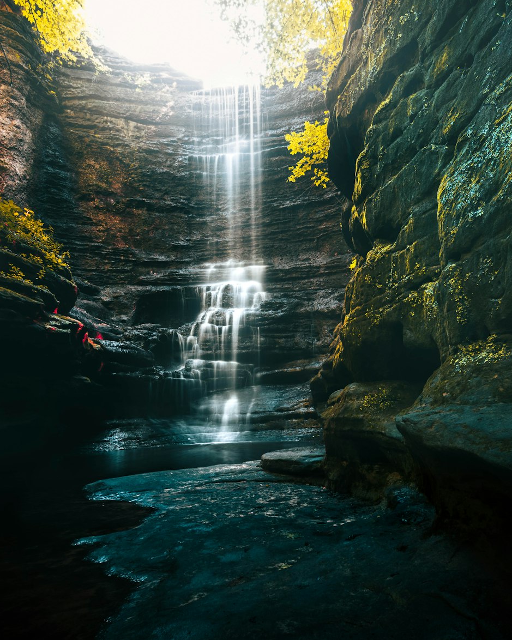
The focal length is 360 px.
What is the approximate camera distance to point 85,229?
2443 cm

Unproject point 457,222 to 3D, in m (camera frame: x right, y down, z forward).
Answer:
(2.29, -1.11, 4.15)

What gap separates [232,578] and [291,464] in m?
3.70

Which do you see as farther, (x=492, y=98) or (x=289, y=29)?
(x=289, y=29)

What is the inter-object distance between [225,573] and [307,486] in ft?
9.55

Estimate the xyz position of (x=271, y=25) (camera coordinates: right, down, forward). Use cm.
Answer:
(45, -862, 1084)

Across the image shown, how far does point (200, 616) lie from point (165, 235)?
26032mm

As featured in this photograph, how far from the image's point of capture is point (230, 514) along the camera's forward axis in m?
4.50

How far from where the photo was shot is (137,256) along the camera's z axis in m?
24.6

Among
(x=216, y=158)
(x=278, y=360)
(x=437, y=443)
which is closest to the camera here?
(x=437, y=443)

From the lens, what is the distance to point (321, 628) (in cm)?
199

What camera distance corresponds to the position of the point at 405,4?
6.21 metres

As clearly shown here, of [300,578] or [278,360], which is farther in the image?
[278,360]

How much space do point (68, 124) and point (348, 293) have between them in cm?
2826

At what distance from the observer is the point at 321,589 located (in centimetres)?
244

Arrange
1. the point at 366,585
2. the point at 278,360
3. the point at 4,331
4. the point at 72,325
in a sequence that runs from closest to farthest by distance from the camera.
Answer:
the point at 366,585
the point at 4,331
the point at 72,325
the point at 278,360

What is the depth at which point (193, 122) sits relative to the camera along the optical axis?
3192 cm

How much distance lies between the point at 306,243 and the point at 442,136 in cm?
2012

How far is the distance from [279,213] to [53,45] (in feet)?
52.4

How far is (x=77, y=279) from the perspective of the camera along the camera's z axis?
22263 mm

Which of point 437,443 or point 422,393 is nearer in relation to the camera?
point 437,443

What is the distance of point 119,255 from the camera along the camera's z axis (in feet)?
79.6

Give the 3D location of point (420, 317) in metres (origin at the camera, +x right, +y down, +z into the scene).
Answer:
(2.25, -0.04, 4.95)
